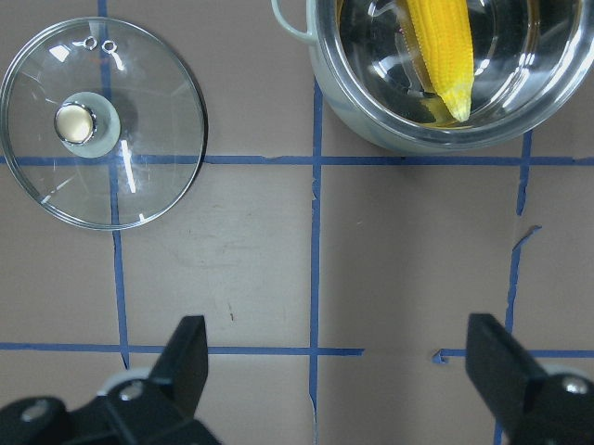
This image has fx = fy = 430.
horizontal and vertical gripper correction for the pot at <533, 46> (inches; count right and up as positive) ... 8, 6
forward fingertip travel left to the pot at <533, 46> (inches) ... 11
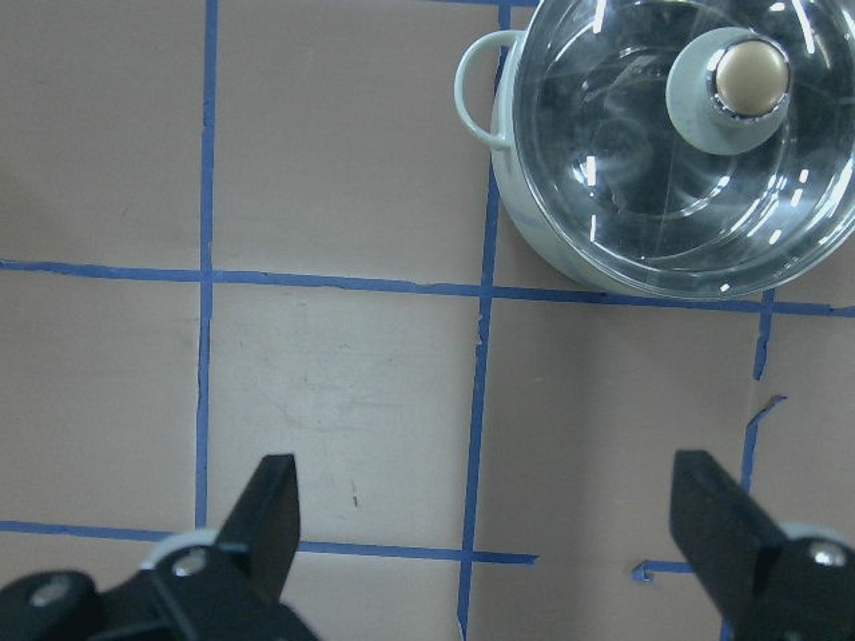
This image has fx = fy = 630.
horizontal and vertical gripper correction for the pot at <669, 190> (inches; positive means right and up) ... 6, 3
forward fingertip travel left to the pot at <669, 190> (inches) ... 13
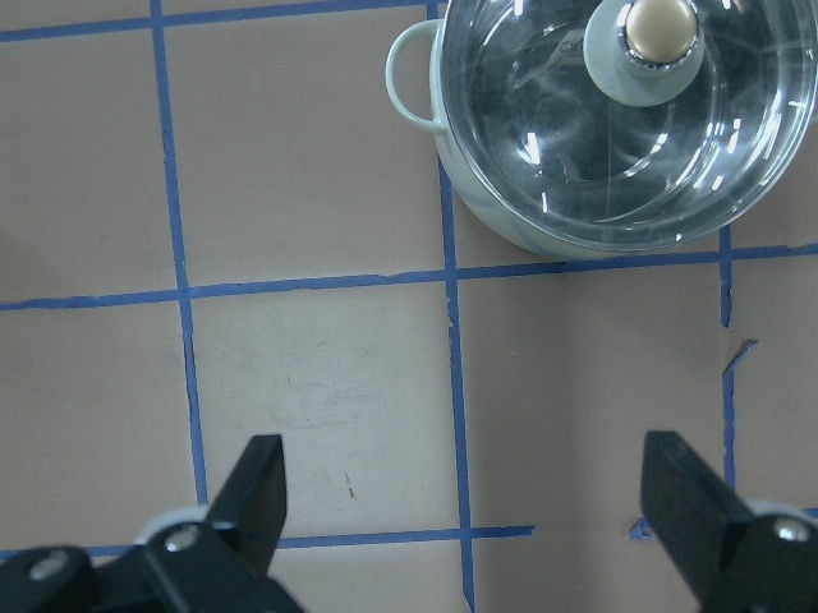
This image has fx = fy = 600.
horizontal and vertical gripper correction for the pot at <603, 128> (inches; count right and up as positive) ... 5, 4
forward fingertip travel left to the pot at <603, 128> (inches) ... 13
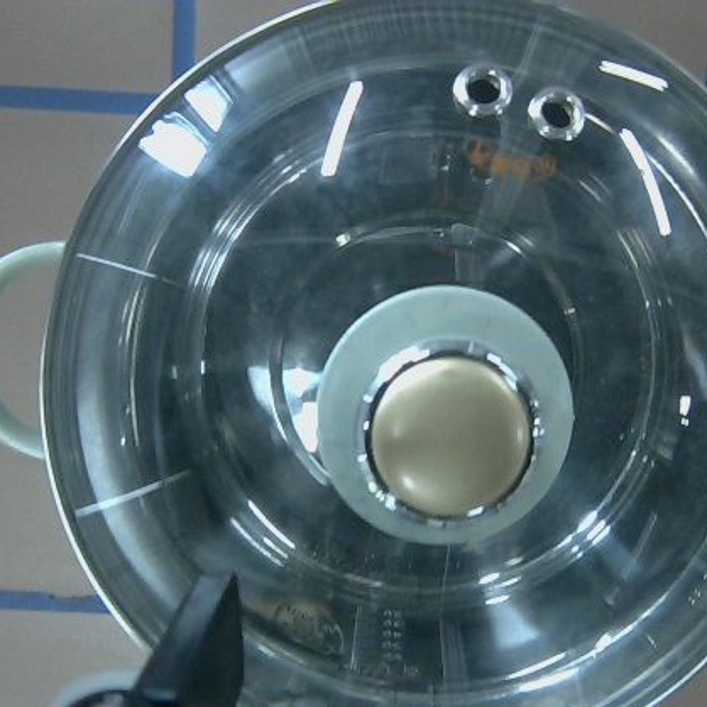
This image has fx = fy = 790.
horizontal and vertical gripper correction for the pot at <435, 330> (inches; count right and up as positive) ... 0, 2
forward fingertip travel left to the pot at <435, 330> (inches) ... 2
